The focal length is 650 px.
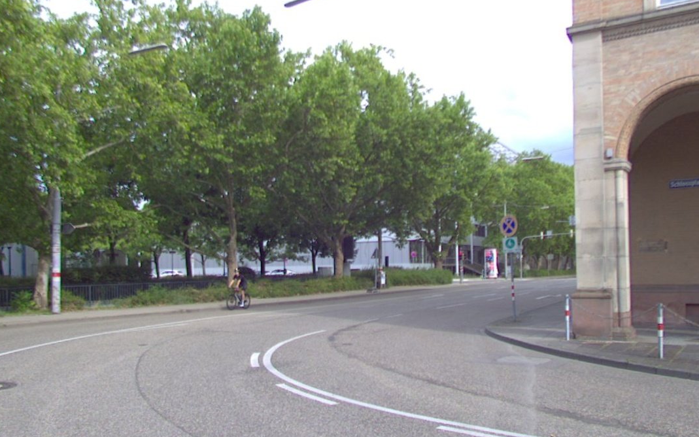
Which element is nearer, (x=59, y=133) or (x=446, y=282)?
(x=59, y=133)

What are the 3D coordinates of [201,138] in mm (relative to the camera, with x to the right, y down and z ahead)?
(-6386, -3343, 28184)

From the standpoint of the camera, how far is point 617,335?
12.5m

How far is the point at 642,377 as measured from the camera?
29.9 feet

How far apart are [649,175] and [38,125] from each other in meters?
16.6

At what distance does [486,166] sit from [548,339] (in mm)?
46004

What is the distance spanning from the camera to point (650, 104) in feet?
41.9

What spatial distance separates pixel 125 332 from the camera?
16.9 meters

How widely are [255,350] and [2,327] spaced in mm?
9864

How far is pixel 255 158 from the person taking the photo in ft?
101

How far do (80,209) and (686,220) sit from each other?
25512 millimetres

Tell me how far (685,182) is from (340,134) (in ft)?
59.2

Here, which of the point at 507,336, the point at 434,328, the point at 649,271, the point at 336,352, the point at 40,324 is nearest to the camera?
the point at 336,352

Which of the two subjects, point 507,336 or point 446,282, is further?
point 446,282

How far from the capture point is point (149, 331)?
668 inches

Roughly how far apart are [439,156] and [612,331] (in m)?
30.5

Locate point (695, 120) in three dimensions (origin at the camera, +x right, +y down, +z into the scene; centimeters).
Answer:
(766, -208, 1507)

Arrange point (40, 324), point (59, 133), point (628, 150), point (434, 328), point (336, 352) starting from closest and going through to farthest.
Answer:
point (336, 352) → point (628, 150) → point (434, 328) → point (40, 324) → point (59, 133)

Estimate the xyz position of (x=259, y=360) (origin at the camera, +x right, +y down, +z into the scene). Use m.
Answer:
(-1.55, 2.38, 11.04)

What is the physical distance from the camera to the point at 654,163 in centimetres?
1542

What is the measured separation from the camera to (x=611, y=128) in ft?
42.5

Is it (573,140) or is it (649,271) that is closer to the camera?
(573,140)

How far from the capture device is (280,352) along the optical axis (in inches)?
478
